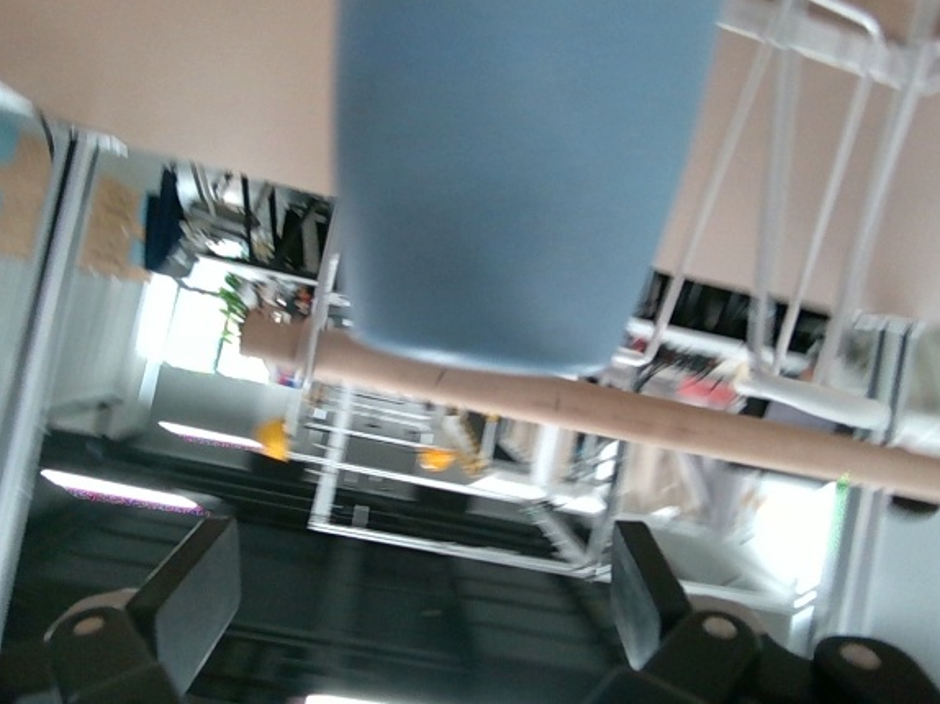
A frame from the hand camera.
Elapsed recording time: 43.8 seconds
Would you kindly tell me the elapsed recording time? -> 43.8 seconds
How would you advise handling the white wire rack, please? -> Grip it gently to avoid bending the wires.
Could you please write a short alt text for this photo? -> An upside-down view of a workshop from a gripper camera, with a blue object and a white wire rack in the foreground.
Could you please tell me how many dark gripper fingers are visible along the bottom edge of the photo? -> Two
Where does the cup at (518, 131) sit, left or right, with respect to the gripper? Tell me briefly. -> I'm going with right.
